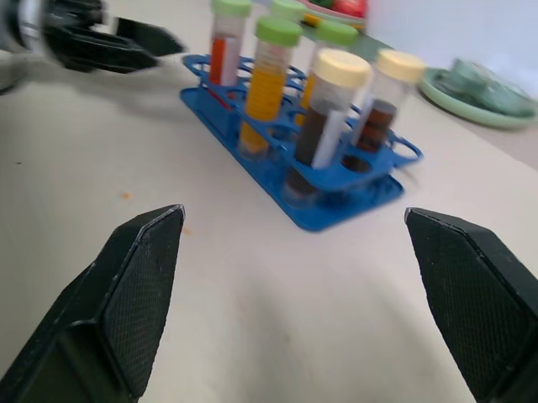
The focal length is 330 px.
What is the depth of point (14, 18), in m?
0.272
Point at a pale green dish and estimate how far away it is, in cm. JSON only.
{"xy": [486, 117], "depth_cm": 49.5}
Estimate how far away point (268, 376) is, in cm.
16.6
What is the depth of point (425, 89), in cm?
52.7
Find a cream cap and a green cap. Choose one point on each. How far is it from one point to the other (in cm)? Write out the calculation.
Cream cap: pixel (339, 67), depth ≈ 19.8 cm
Green cap: pixel (273, 29), depth ≈ 24.0 cm
Difference in the image plane ≈ 5.9 cm
Depth difference = 24.0 - 19.8 = 4.2 cm
Straight-line distance = √(difference in the image plane² + depth difference²) = √(5.9² + 4.2²) = 7.2 cm
